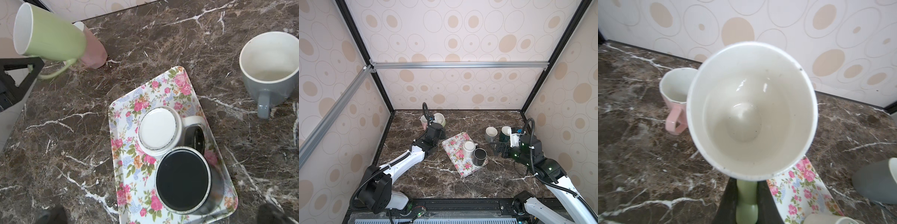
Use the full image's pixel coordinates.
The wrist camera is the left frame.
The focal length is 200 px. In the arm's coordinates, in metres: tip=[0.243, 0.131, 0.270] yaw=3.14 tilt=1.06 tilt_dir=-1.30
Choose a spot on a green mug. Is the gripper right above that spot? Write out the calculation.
Green mug: pixel (53, 36)
Going straight down, the gripper lands at: (236, 223)
Offset right in the image ≈ -0.231 m
Offset up in the image ≈ 0.271 m
Image right, in the arm's axes = (cos(yaw), sin(yaw)) = (cos(3.14), sin(3.14)) = (-1.000, 0.002)
Image up, in the arm's axes = (-sin(yaw), cos(yaw)) = (-0.002, -1.000)
Move = offset right * image right + offset up * image up = -0.231 * (-1.000, 0.002) + 0.271 * (-0.002, -1.000) = (0.230, -0.271) m
New position = tip + move = (0.243, 0.131) + (0.230, -0.271) = (0.473, -0.140) m
Distance to move = sqrt(0.230^2 + (-0.271)^2) = 0.355 m
Lined up (within 0.02 m)? 0.355 >= 0.02, so no
